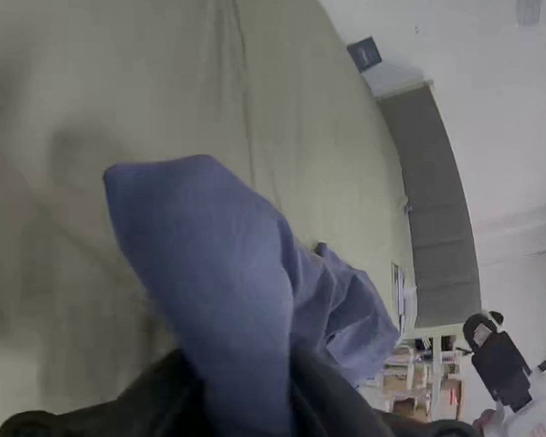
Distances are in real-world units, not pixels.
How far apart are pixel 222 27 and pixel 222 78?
0.226 feet

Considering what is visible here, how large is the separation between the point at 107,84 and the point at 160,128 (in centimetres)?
4.6

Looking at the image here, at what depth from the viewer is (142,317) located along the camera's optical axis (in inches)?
5.70

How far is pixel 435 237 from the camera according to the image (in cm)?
106.2

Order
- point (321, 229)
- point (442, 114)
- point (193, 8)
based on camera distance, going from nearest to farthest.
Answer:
point (193, 8) < point (321, 229) < point (442, 114)

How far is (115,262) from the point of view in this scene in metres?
0.135

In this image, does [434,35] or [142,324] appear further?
[434,35]

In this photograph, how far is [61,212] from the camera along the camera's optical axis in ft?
0.362

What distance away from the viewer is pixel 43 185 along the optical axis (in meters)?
0.102

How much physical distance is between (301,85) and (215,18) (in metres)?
0.208

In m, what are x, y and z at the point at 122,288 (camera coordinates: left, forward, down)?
(0.080, 0.136, 0.039)

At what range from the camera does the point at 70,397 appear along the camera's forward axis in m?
0.098

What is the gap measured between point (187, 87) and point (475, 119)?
203.1cm

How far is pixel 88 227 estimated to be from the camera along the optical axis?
0.122 m

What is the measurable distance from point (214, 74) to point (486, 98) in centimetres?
185.9

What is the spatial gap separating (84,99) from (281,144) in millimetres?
226

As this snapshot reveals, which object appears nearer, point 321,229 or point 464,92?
point 321,229

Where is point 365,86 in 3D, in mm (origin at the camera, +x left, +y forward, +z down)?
(-444, 1210, -608)

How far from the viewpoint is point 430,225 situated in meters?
1.085

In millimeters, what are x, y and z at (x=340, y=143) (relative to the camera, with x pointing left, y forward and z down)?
(-136, 550, -147)

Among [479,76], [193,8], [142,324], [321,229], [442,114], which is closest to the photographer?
[142,324]

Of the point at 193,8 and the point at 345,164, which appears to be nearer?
the point at 193,8

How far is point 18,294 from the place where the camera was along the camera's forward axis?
0.289 feet
